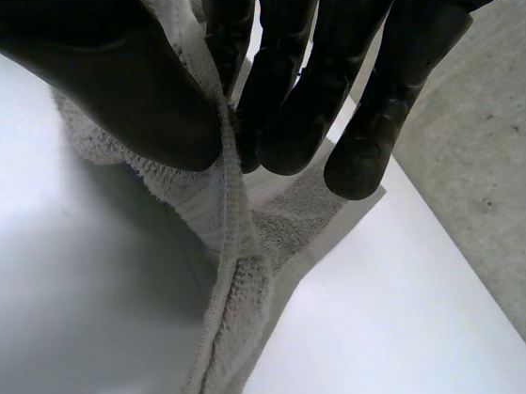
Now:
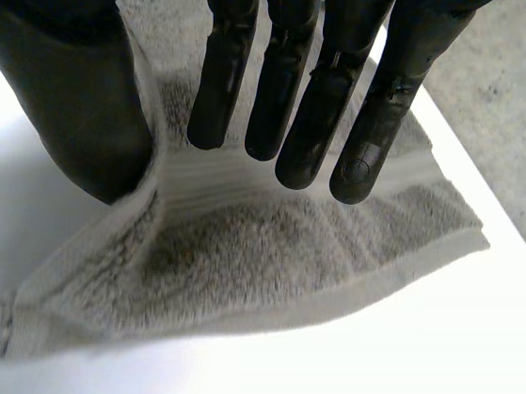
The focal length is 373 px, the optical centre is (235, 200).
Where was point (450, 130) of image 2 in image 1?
[448, 238]
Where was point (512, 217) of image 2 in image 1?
[521, 333]
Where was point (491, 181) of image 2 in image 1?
[495, 293]
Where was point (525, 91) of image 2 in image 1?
[519, 205]
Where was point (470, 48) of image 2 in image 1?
[462, 161]
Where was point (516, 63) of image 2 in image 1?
[506, 178]
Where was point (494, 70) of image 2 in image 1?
[486, 183]
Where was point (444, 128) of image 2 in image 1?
[441, 236]
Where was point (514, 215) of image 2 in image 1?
[523, 331]
